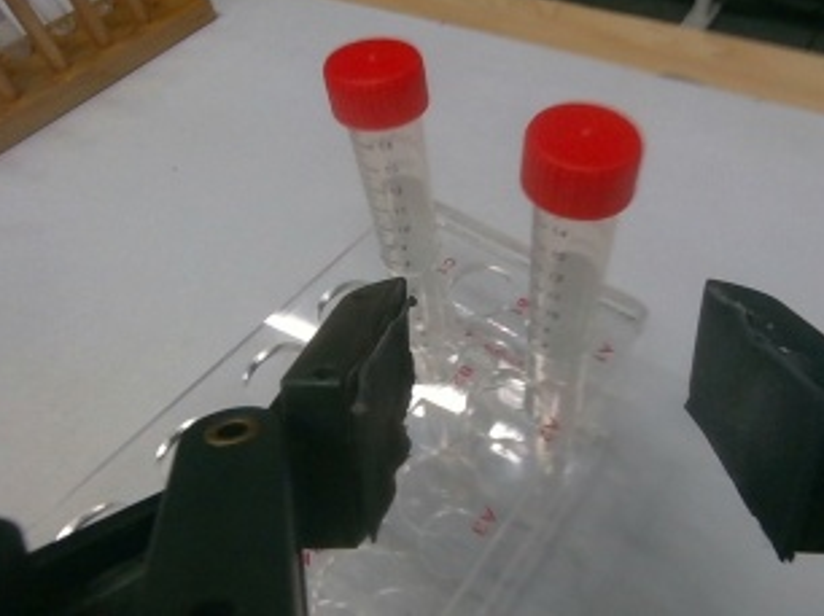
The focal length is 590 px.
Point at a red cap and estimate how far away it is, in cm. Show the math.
Position in the image: (580, 141)
Endpoints: (523, 152), (637, 171)
Size in the image = sqrt((637 - 523)^2 + (171 - 152)^2) = 116 px
Physical size: about 2.0 cm
Depth = focal length * physical size / size in the image = 590 * 2.0 / 116 = 10.2 cm
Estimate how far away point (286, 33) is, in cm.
37.8
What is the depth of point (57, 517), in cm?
18.9
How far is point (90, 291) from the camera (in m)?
0.25
